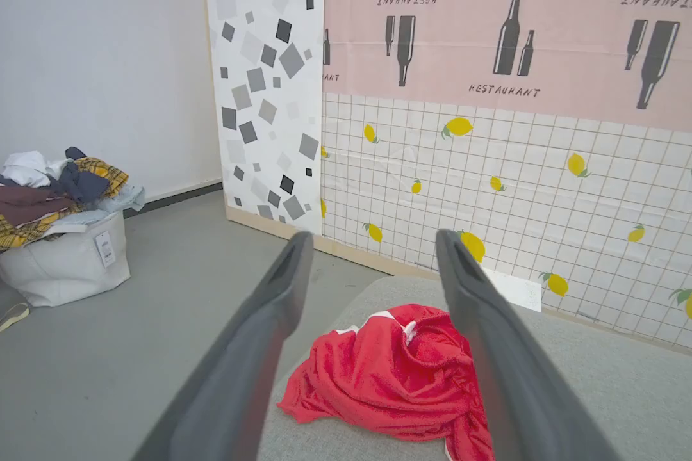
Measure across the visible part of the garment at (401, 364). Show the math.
Real span ≈ 14.5 cm
Opposite edges: (384, 433), (416, 305)
Apparent span = √((416 - 384)² + (433 - 305)²) = 132 px
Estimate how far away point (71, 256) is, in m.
0.906
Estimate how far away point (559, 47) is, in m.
0.726
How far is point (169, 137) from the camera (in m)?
1.553
